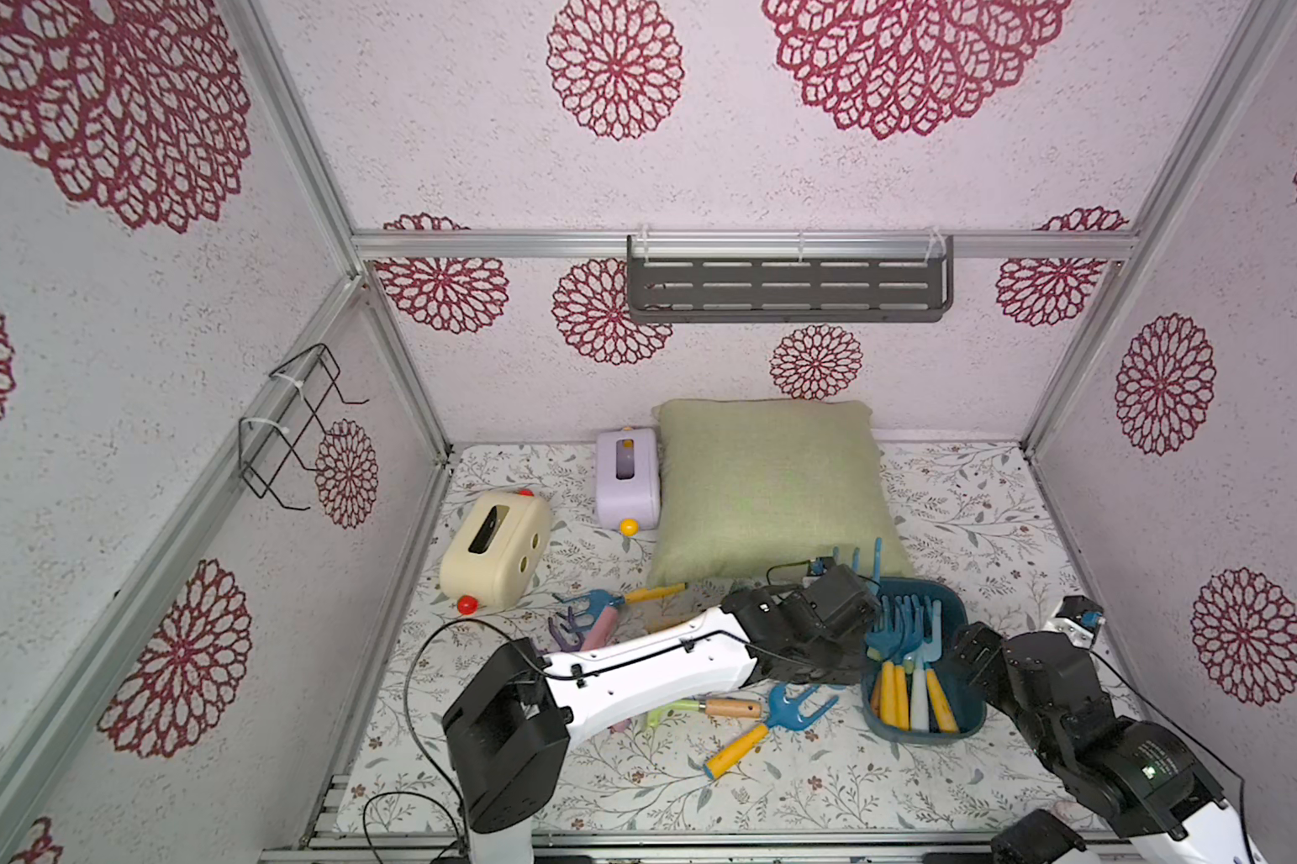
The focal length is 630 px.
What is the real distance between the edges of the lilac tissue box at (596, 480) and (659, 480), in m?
0.108
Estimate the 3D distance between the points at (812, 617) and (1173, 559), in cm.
66.1
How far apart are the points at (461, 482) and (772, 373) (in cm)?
62.5
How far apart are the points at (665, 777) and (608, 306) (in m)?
0.742
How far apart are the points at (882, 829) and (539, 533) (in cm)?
66.5
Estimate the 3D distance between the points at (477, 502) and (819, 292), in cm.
64.0
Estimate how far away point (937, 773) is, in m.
0.848
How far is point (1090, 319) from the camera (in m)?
1.055
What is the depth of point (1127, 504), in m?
1.015
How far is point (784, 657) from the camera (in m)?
0.564
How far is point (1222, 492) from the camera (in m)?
0.829
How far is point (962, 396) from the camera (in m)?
1.216
